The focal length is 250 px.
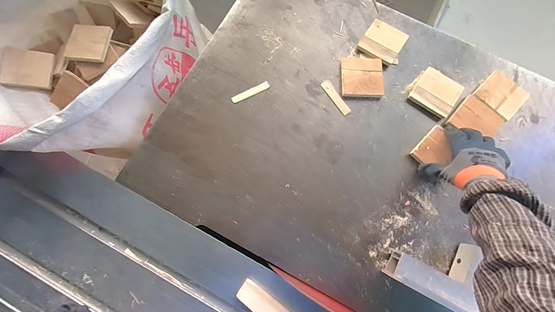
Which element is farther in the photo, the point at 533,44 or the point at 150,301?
the point at 533,44

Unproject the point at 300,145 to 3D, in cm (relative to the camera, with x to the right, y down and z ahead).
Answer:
(4.9, -2.3, 53.0)

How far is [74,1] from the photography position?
2.188ft

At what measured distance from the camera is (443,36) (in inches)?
23.49

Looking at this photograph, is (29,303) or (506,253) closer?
(506,253)

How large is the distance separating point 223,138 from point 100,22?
1.745 feet

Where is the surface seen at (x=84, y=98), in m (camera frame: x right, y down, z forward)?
(-0.347, -0.103, 0.447)

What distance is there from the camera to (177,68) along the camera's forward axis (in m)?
0.644

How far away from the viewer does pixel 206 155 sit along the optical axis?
20.57 inches

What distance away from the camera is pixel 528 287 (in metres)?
0.266

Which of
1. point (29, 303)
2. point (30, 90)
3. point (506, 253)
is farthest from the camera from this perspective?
point (30, 90)

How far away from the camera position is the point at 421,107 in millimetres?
554

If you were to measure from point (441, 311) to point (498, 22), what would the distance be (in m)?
0.687

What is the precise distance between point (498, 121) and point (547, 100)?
0.489 ft

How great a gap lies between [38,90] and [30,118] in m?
0.078

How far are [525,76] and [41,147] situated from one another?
101.2 centimetres

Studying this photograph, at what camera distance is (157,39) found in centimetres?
55.8

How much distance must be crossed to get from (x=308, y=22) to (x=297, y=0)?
73 mm

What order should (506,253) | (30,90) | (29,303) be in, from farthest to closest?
1. (30,90)
2. (29,303)
3. (506,253)

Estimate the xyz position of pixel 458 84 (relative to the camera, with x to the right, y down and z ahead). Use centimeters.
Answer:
(39.8, -15.8, 54.7)

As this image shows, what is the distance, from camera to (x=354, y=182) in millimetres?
515

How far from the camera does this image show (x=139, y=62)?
0.522 m

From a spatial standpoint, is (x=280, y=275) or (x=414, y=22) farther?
(x=414, y=22)
